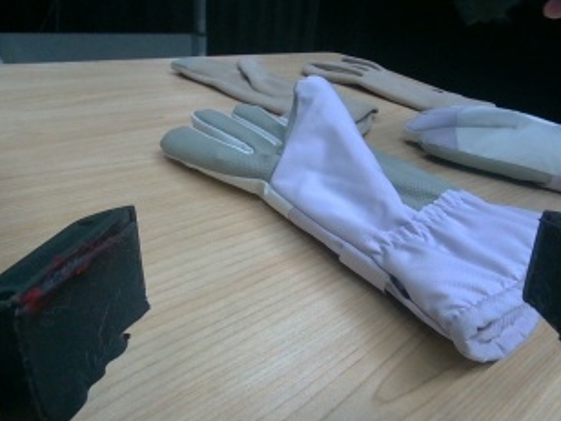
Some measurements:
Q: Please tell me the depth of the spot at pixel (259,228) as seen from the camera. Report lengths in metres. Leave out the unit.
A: 0.223
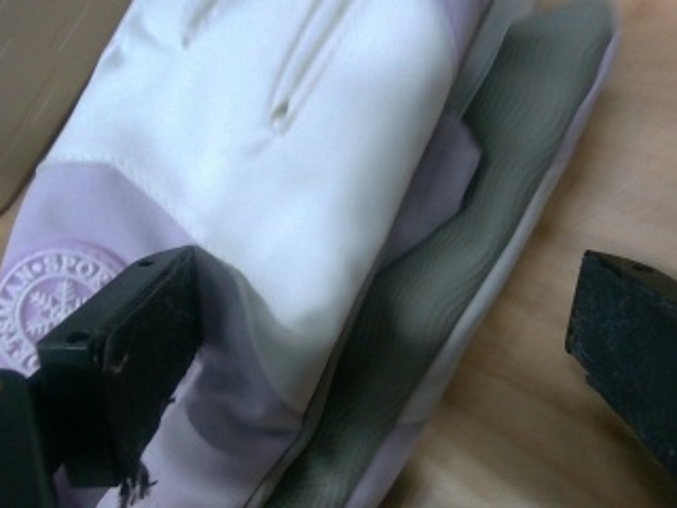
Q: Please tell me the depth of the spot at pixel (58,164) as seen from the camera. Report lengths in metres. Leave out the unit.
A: 0.118
